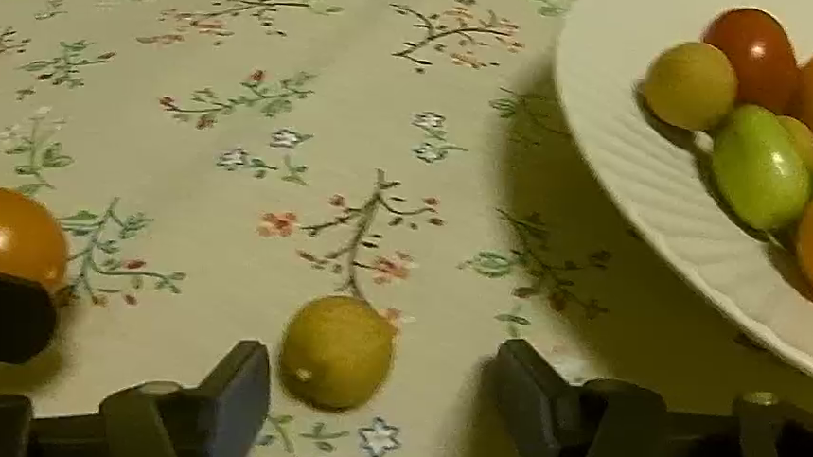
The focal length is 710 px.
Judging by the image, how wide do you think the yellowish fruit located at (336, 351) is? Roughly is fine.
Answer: 1in
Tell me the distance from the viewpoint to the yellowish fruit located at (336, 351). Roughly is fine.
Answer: 6in
